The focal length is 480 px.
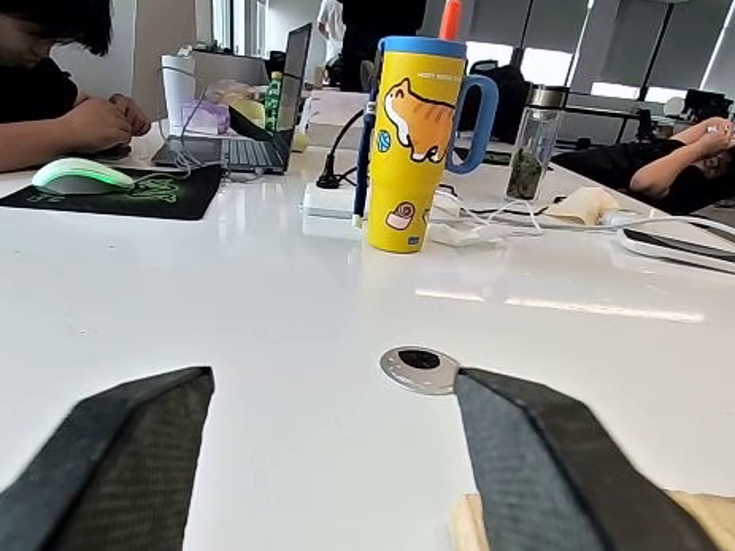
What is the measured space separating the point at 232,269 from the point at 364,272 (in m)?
0.130

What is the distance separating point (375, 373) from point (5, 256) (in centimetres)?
35.2

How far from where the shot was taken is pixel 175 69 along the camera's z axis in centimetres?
132.0

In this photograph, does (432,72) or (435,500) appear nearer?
(435,500)

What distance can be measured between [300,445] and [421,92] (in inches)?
15.43

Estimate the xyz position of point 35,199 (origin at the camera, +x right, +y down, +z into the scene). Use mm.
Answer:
(-407, -93, 582)

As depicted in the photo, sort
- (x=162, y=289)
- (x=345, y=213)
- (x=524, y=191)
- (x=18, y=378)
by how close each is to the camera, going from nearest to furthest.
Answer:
(x=18, y=378) < (x=162, y=289) < (x=345, y=213) < (x=524, y=191)

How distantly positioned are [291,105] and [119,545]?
107.9 cm

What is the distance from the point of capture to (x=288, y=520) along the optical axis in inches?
7.40

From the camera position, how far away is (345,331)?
14.21 inches

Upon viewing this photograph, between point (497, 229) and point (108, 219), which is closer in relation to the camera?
point (108, 219)

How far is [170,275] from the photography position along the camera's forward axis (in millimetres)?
419

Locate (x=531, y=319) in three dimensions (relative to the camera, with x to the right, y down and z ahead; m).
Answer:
(0.140, 0.040, 0.426)

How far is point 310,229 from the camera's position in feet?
2.004

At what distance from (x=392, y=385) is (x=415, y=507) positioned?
0.100 m

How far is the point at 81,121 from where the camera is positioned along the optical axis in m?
0.790

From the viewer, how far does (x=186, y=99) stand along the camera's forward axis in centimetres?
132.5

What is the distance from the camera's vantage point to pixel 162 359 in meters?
0.291

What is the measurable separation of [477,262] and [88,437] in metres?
0.528

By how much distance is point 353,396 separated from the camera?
28.2cm

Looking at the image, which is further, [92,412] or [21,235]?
[21,235]

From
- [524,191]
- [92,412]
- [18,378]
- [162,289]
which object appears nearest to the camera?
[92,412]

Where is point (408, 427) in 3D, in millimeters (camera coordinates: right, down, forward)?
(23, 85, 260)
